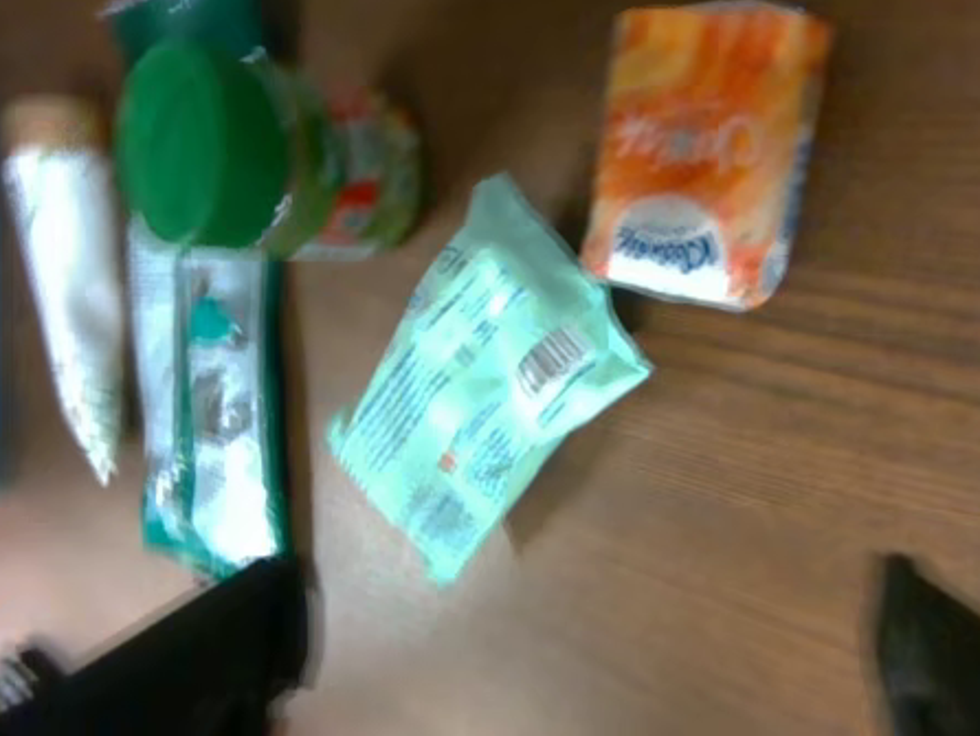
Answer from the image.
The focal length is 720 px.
Is the orange packet at <717, 62> positioned less than 90 millimetres from the arm's fingertips? No
